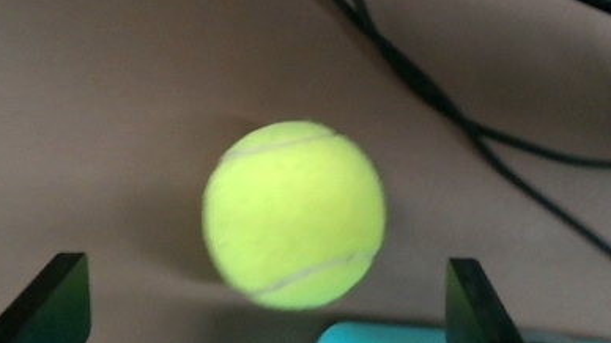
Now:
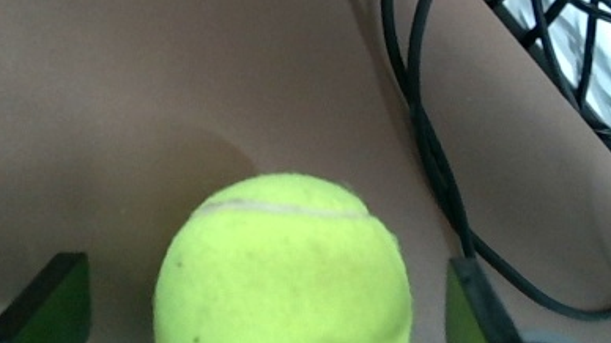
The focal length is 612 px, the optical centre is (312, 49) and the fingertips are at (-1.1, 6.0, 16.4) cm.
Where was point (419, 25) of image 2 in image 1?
out of view
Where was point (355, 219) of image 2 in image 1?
[310, 140]
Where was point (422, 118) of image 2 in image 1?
[390, 49]
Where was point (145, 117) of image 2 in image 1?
[162, 116]
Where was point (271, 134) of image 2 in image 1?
[269, 100]
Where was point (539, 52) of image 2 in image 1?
out of view
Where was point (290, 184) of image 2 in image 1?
[266, 131]
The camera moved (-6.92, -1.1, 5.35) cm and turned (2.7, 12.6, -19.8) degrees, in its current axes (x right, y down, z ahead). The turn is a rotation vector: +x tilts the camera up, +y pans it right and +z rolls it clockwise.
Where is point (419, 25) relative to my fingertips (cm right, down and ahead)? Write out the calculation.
Match in image 1: out of view, so can't triangulate
Estimated depth ≈ 20.9 cm
Right of the camera = (x − centre x) × depth / focal length = (419 − 312) × 20.9 / 612 = 3.7 cm
Down from the camera = (y − centre y) × depth / focal length = (25 − 49) × 20.9 / 612 = -0.8 cm
Offset = (right, down, depth) − fingertips = (3.7, -0.8, 20.9) − (-1.1, 6.0, 16.4) = (4.8, -6.8, 4.5) cm
Between the fingers? no
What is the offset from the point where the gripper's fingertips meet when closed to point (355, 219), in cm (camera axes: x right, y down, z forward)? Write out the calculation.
Match in image 1: (310, 140)
Lens distortion: small
With the camera's turn undone = (310, 140) rotated by (-2.7, -12.6, 19.8) degrees = (138, 143)
Disparity in x = 138 − 355 = -217 px
Pixels from centre = 138 − 312 = -174 px
Depth = (focal length × move right − pixels from centre × move ahead) / disparity = (612 × (-6.92) − (-174) × 5.35) / (-217) = (-4235.04 − (-930.9)) / (-217) = -3304.14 / (-217) = 15.2 cm
Right of the camera = (x − centre x) × depth / focal length = (355 − 312) × 15.2 / 612 = 1.1 cm
Down from the camera = (y − centre y) × depth / focal length = (219 − 49) × 15.2 / 612 = 4.2 cm
Offset = (right, down, depth) − fingertips = (1.1, 4.2, 15.2) − (-1.1, 6.0, 16.4) = (2.2, -1.8, -1.2) cm
Between the fingers? maybe
